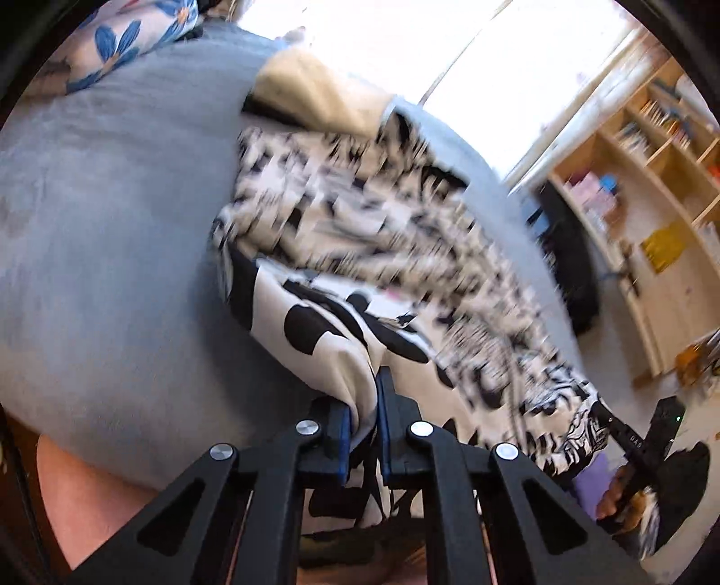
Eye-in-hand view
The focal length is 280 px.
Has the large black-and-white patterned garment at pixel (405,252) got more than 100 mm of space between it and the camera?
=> yes
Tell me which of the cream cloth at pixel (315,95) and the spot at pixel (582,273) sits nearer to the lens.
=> the cream cloth at pixel (315,95)
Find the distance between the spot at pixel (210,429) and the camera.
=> ~157 mm
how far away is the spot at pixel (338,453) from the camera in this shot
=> ~70 mm
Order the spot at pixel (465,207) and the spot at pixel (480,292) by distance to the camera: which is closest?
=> the spot at pixel (480,292)
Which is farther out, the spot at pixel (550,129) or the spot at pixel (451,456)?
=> the spot at pixel (550,129)
